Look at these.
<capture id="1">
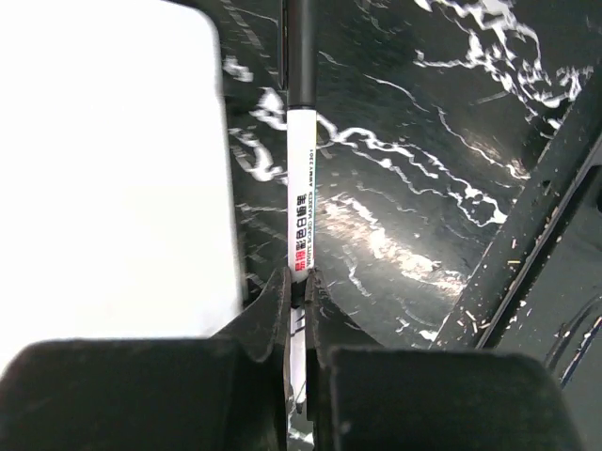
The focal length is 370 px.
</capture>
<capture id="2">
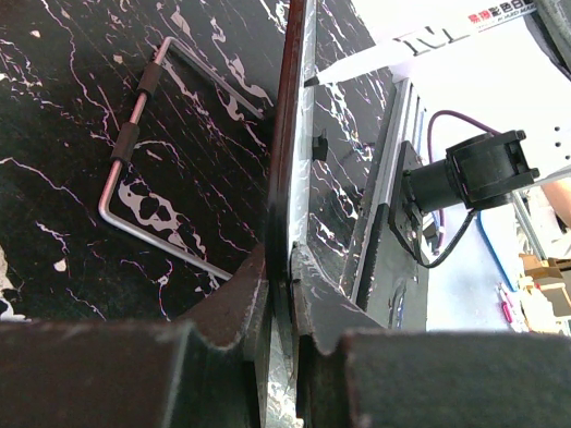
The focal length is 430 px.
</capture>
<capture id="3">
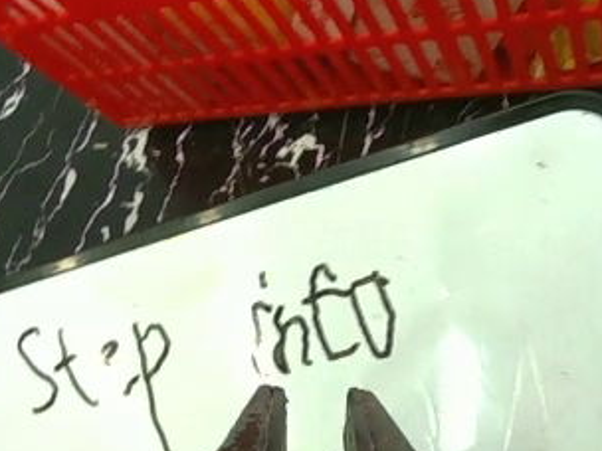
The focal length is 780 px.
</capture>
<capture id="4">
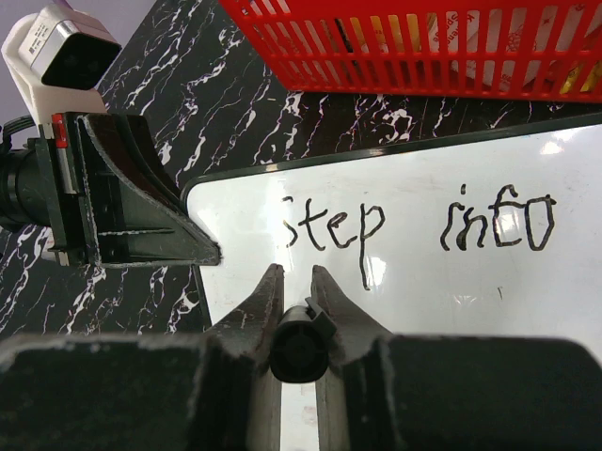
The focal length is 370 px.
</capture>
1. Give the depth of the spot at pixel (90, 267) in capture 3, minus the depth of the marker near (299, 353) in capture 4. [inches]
7.9 inches
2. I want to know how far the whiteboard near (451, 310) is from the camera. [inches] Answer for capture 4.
8.0 inches
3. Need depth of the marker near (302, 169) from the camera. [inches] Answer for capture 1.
5.3 inches
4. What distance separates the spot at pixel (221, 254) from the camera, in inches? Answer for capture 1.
9.6 inches
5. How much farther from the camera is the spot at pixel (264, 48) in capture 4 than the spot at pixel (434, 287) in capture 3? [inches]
5.3 inches
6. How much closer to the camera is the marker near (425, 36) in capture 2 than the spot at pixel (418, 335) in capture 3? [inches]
3.2 inches
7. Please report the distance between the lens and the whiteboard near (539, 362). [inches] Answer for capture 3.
9.1 inches
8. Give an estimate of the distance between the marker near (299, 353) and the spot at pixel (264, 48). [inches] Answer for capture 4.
14.4 inches
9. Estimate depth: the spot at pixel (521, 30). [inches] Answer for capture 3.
14.1 inches
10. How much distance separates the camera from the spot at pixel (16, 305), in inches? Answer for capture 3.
11.6 inches
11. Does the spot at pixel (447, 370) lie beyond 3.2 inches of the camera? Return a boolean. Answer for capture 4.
false
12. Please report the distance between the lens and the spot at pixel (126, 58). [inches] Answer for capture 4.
24.7 inches
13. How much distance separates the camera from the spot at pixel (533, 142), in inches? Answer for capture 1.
11.1 inches
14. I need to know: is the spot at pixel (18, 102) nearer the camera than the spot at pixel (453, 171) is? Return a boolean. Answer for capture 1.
true
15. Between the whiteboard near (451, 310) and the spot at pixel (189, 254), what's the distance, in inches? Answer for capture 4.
6.6 inches
